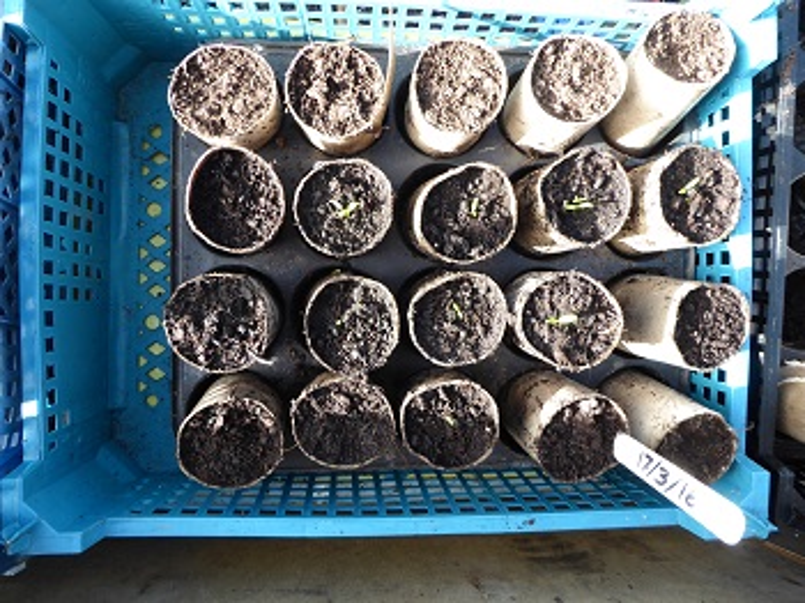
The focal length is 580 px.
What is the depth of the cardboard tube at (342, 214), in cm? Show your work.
Edge pixels: (291, 207), (393, 207)
True span ≈ 5.5 cm
Apparent span = 393 − 291 = 102 px
Distance from the camera = focal length × true span / apparent span = 580 × 5.5 / 102 = 31.3 cm
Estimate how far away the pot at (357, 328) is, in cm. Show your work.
Edge pixels: (350, 273), (350, 373)
True span ≈ 5.3 cm
Apparent span = 373 − 273 = 100 px
Distance from the camera = focal length × true span / apparent span = 580 × 5.3 / 100 = 30.7 cm
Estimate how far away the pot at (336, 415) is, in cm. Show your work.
Edge pixels: (290, 420), (395, 420)
True span ≈ 5.6 cm
Apparent span = 395 − 290 = 105 px
Distance from the camera = focal length × true span / apparent span = 580 × 5.6 / 105 = 30.9 cm
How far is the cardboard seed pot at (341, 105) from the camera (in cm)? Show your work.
Edge pixels: (335, 42), (335, 155)
True span ≈ 6.1 cm
Apparent span = 155 − 42 = 113 px
Distance from the camera = focal length × true span / apparent span = 580 × 6.1 / 113 = 31.3 cm
